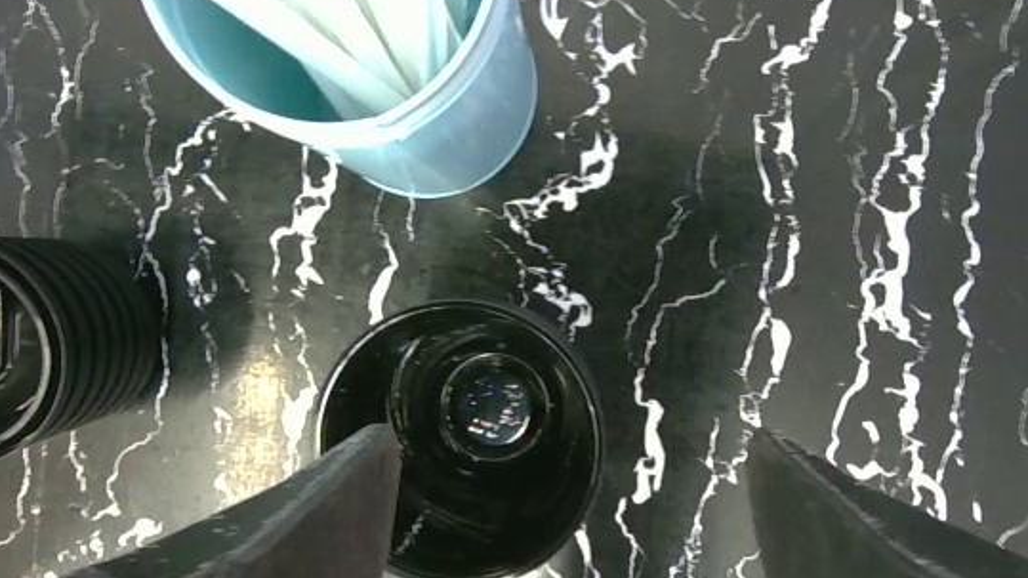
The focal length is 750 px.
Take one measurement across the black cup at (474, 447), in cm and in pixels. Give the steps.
True span ≈ 8.7 cm
Edges: (394, 317), (544, 561)
Span in the image = √((544 - 394)² + (561 - 317)²) = 286 px
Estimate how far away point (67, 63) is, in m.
0.360
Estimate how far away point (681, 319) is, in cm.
37.1
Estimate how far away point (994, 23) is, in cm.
36.1
